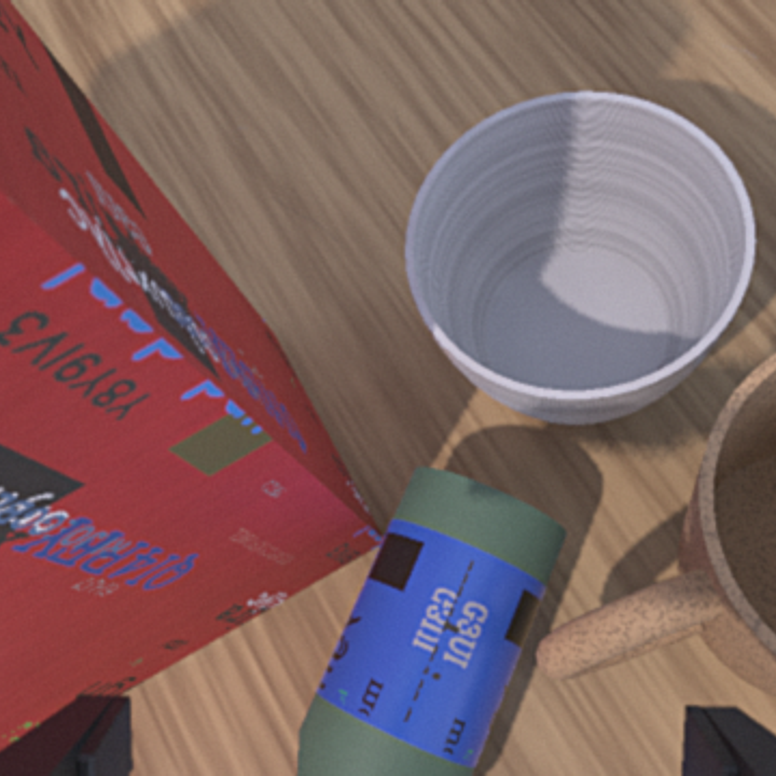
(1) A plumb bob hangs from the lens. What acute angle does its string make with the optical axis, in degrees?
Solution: 22
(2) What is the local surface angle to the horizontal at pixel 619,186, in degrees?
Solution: 77
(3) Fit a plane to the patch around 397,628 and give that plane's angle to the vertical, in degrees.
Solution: 76
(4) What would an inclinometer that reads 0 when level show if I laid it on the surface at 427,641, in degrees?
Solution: 8
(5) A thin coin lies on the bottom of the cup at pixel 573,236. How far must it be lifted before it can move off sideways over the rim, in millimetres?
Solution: 59
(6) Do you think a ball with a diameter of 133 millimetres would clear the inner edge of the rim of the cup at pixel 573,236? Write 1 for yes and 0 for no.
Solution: 0
